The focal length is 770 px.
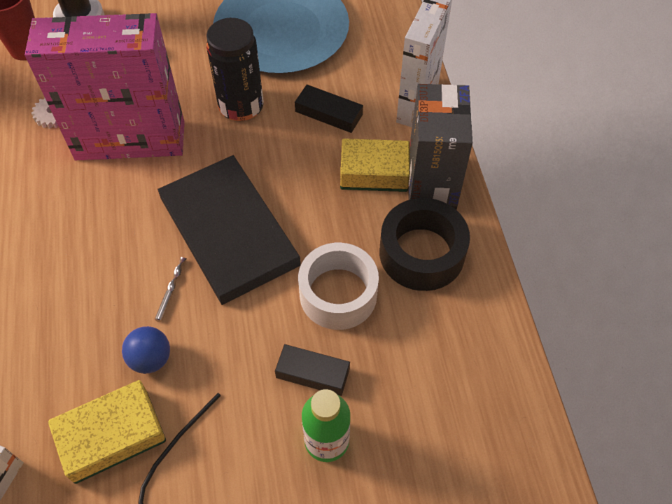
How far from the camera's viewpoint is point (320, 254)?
97.7 cm

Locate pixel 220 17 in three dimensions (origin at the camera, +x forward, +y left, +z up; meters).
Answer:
(1.242, 0.187, 0.377)

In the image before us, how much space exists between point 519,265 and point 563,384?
1.035 ft

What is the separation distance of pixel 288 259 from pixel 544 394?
14.17 inches

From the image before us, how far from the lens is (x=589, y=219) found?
1.966 meters

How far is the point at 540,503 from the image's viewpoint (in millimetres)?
866

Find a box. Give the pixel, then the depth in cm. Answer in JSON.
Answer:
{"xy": [440, 142], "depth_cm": 94.1}

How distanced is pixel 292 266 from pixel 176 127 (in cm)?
26.0

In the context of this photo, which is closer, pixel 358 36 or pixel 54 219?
pixel 54 219

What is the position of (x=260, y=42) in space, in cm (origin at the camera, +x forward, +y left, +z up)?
(122.9, 12.1, 33.4)

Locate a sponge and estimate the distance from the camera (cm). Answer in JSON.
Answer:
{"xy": [375, 165], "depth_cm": 105.9}

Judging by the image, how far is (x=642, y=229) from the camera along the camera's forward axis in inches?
76.79

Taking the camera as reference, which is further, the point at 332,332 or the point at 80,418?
the point at 332,332

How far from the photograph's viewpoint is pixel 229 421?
915mm

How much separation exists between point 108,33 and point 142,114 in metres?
0.122

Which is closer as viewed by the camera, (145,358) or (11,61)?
(145,358)

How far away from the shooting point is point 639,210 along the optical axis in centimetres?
198.0

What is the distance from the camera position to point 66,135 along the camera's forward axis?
106.4cm

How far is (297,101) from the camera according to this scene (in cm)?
114.2
